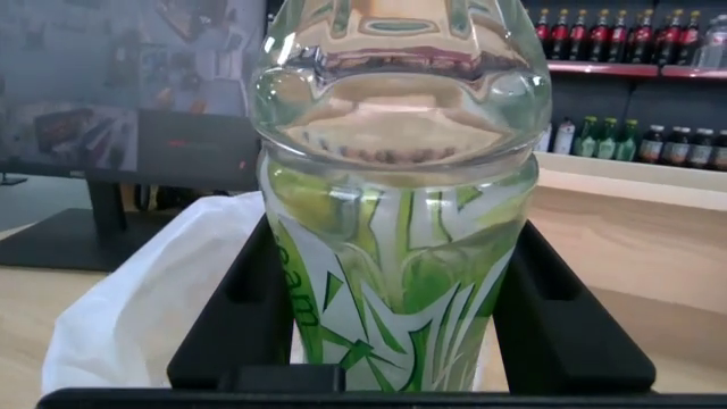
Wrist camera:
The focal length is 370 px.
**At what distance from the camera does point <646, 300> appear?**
It's about 51.3 cm away.

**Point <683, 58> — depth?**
About 146.9 cm.

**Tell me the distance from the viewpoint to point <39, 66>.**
Depth: 50.3 cm.

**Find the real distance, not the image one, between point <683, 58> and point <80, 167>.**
Approximately 198.7 cm.

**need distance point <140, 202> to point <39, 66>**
Somewhere around 25.5 cm.

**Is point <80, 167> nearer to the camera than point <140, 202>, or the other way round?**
Point <80, 167> is closest.

